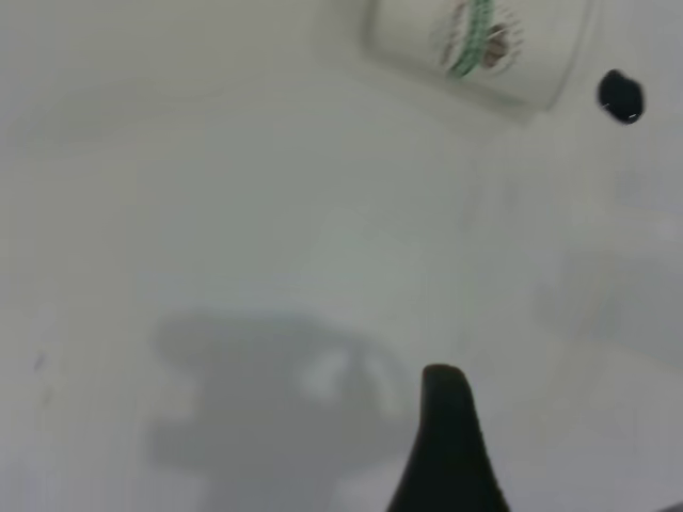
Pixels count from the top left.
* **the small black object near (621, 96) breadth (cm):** 3.6
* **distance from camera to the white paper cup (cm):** 38.4
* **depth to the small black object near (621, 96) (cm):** 45.9
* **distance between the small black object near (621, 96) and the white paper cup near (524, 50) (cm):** 11.5
